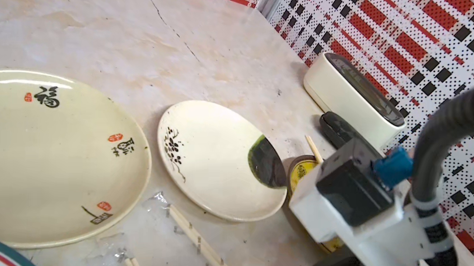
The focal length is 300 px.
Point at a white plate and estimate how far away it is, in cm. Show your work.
Location: (220, 157)
Edge pixels: (167, 110), (275, 212)
Span in pixels = √((275 − 167)² + (212 − 110)²) = 149 px
Actual span ≈ 14.8 cm
Depth = focal length × actual span ÷ span in pixels = 300 × 14.8 ÷ 149 = 29.8 cm
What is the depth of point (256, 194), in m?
0.313
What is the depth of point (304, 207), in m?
0.161
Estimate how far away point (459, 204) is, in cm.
59.4
